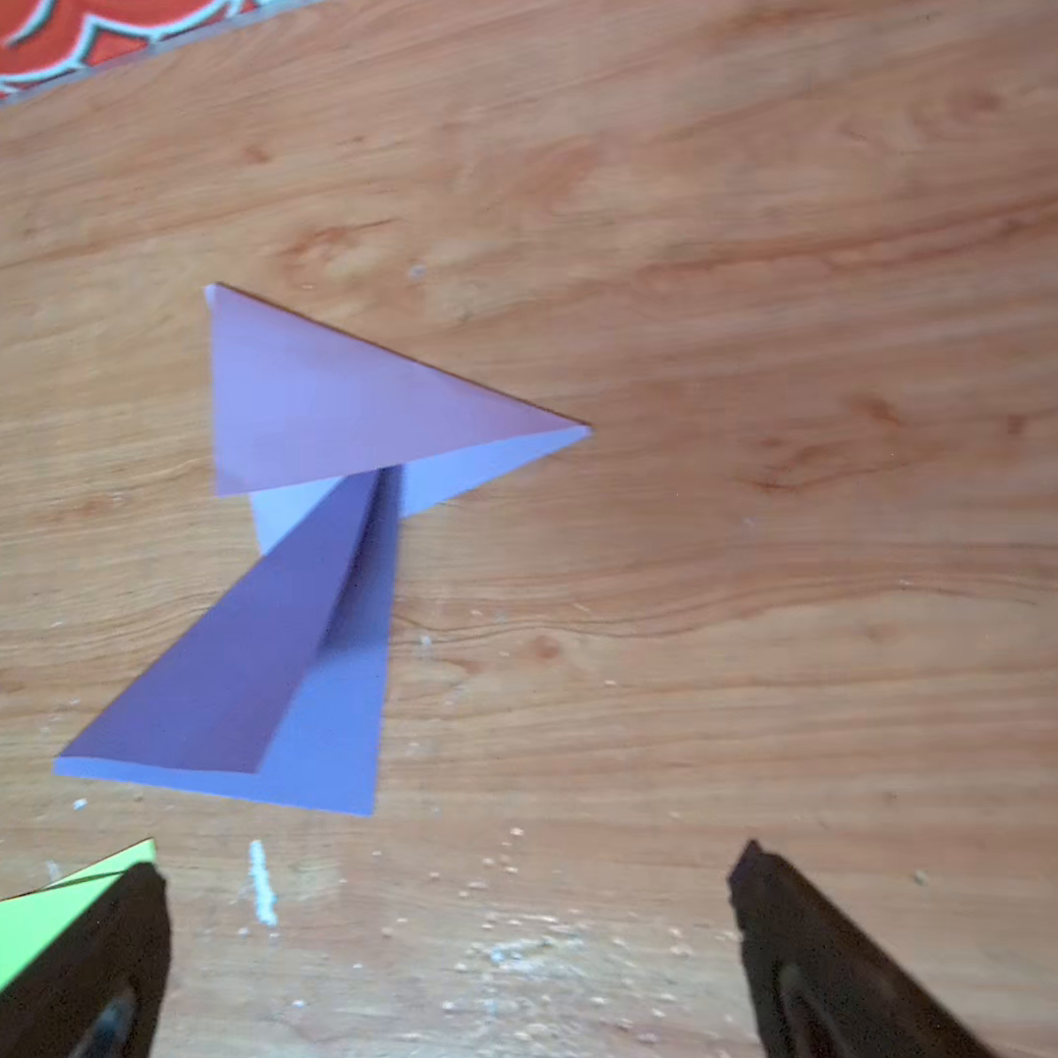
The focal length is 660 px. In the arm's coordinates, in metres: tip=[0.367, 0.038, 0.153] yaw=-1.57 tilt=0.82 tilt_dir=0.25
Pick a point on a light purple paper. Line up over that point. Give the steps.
Light purple paper: at (306, 403)
Going straight down, the gripper lands at: (565, 819)
Gap right in the image ≈ -0.097 m
Gap up in the image ≈ 0.148 m
Image right, in the arm's axes = (cos(yaw), sin(yaw)) = (cos(-1.57), sin(-1.57)) = (0.001, -1.000)
Image up, in the arm's axes = (-sin(yaw), cos(yaw)) = (1.000, 0.001)
Move = gap right · image right + gap up · image up = -0.097 · (0.001, -1.000) + 0.148 · (1.000, 0.001) = (0.148, 0.097) m
New position = tip + move = (0.367, 0.038) + (0.148, 0.097) = (0.515, 0.135) m
Distance to move = √(0.148² + 0.097²) = 0.177 m
Already lined up (within 0.02 m)? 0.177 ≥ 0.02, so no
